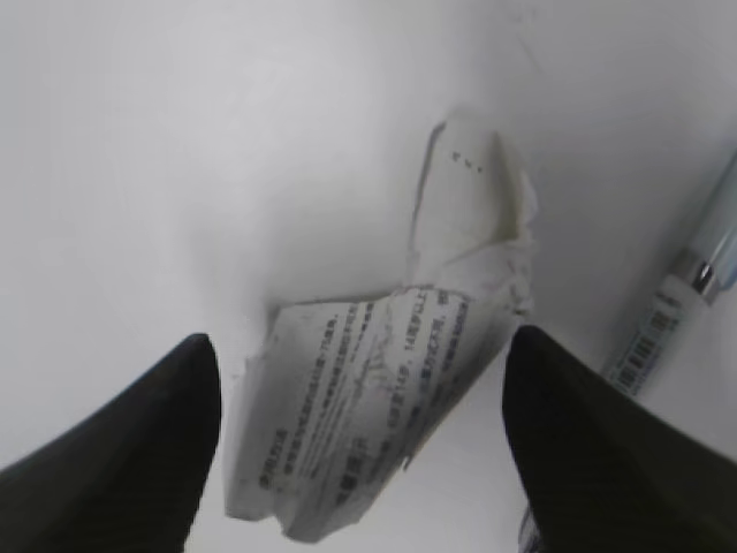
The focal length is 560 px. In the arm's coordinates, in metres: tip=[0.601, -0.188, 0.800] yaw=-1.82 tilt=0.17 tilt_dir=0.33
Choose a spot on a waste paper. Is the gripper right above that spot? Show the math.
Waste paper: pixel (386, 386)
Going straight down, the gripper lands at: (365, 374)
Gap right in the image: about 0.005 m
Gap up in the image: about 0.004 m
Image right, in the arm's axes = (cos(yaw), sin(yaw)) = (cos(-1.82), sin(-1.82)) = (-0.247, -0.969)
Image up, in the arm's axes = (-sin(yaw), cos(yaw)) = (0.969, -0.247)
Move = gap right * image right + gap up * image up = 0.005 * (-0.247, -0.969) + 0.004 * (0.969, -0.247) = (0.003, -0.006) m
Target = tip + move = (0.601, -0.188) + (0.003, -0.006) = (0.604, -0.194) m
Distance to move = sqrt(0.003^2 + (-0.006)^2) = 0.007 m
Lined up (within 0.02 m)? 0.007 < 0.02, so yes
